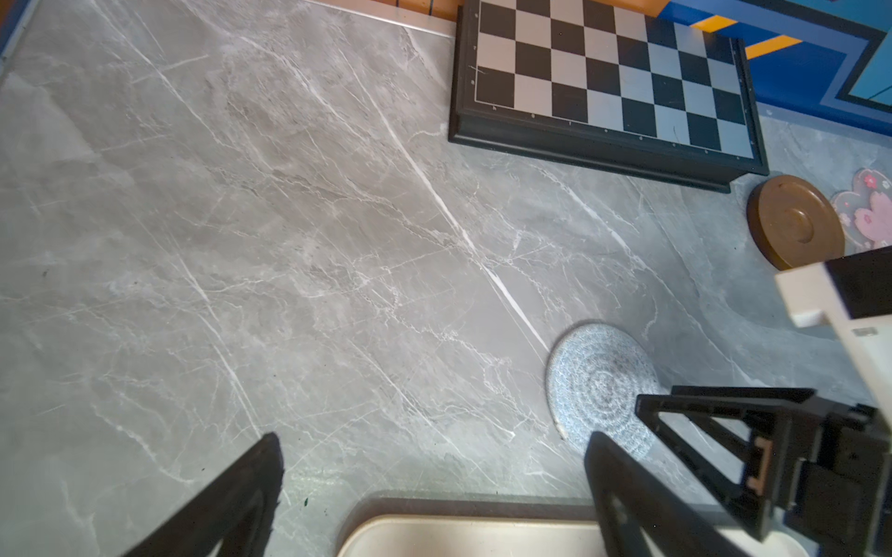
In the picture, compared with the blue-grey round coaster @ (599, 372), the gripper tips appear lower.
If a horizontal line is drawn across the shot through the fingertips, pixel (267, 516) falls below it.
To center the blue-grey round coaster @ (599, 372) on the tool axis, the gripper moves 14.7 cm to the right and 10.8 cm down.
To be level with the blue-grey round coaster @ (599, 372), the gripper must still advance 14.5 cm.
